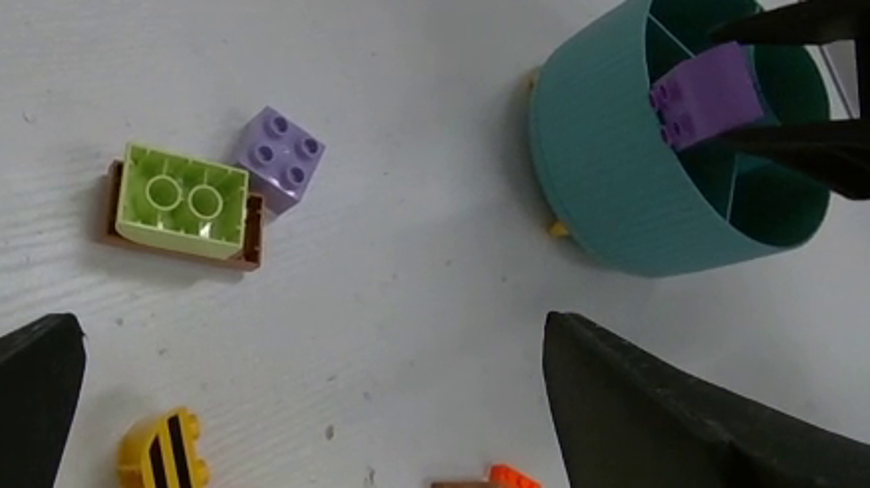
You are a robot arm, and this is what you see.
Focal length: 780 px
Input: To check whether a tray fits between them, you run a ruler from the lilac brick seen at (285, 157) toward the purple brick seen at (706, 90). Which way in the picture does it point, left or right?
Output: right
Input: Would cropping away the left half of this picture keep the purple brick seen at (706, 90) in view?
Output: yes
